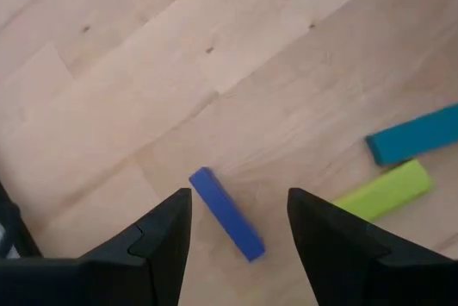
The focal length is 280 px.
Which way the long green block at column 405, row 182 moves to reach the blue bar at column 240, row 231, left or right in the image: left.
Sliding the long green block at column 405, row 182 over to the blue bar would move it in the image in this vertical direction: down.
